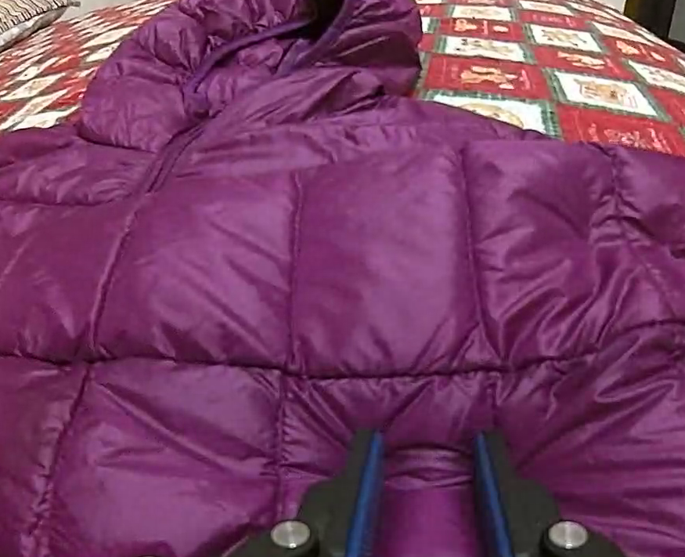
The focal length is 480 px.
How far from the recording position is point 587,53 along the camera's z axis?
41.6 cm

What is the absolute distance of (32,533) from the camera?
8.7cm

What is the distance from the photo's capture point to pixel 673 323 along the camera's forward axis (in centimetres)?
10.9

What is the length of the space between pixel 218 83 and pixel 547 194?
25.3 centimetres

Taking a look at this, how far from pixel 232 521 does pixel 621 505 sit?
0.276 feet

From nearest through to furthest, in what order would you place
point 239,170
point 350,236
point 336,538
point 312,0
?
point 336,538
point 350,236
point 239,170
point 312,0

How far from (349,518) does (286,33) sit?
378mm

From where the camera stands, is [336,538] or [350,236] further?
[350,236]

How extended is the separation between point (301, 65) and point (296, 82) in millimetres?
57

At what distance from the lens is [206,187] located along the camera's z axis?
189 millimetres

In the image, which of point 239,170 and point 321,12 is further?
point 321,12

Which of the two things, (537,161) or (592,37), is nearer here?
(537,161)

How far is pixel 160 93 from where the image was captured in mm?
281

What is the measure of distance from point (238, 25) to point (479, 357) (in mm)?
349

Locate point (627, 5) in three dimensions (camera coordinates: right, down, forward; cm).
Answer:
(119.3, -126.9, 161.1)

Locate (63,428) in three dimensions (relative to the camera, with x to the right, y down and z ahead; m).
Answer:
(-0.077, 0.037, 0.109)

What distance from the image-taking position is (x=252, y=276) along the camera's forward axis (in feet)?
0.487

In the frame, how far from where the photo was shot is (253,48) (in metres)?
0.352

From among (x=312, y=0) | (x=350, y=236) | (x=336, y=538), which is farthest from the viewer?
(x=312, y=0)

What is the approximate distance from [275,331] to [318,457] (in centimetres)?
4.0

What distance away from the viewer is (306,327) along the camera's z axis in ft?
0.439

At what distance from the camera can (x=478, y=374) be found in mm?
114

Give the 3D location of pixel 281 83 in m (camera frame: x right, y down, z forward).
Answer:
(-0.038, -0.112, 0.259)
